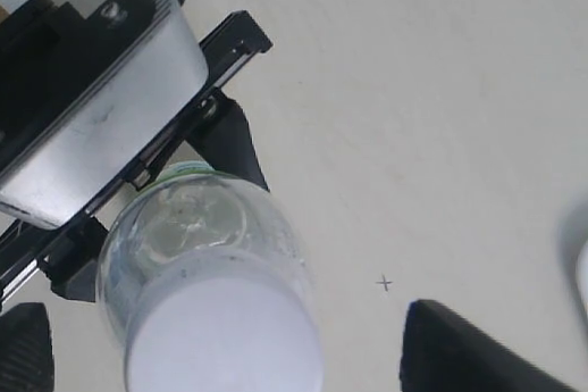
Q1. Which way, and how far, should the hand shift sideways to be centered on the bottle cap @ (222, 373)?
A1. Maybe 0.2 cm to the left.

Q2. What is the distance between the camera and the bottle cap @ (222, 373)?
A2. About 11.2 cm.

